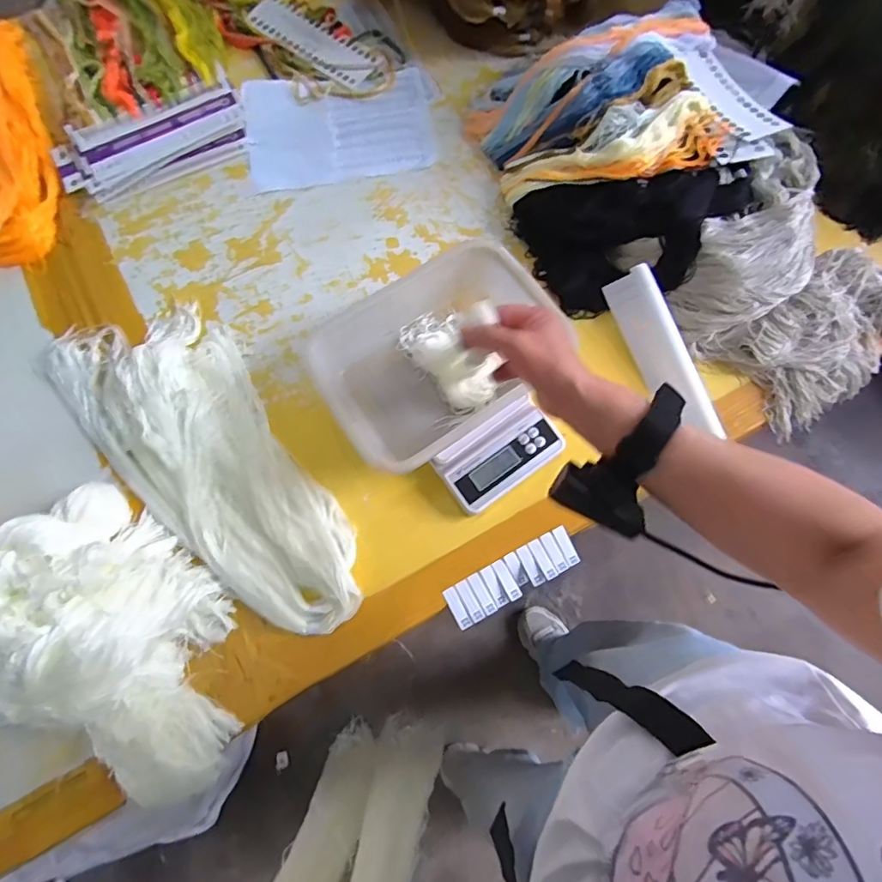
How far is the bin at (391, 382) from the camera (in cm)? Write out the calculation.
Edges: (334, 417), (538, 282)
Actual size ≈ 29.4 cm
Size in the image = √((538 − 334)² + (417 − 282)²) = 245 px
Focal length ≈ 510 px
Depth = focal length × actual size ÷ size in the image = 510 × 29.4 ÷ 245 = 61.2 cm
